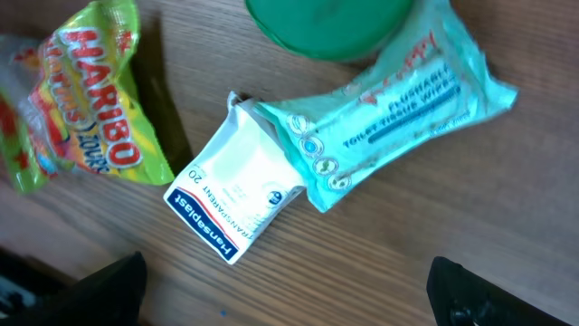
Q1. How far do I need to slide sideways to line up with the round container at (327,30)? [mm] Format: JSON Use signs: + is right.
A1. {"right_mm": 15}

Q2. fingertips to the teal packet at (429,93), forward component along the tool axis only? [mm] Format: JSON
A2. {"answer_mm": 74}

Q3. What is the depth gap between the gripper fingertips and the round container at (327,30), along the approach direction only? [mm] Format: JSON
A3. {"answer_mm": 54}

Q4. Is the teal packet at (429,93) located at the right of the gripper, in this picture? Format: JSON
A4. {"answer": true}

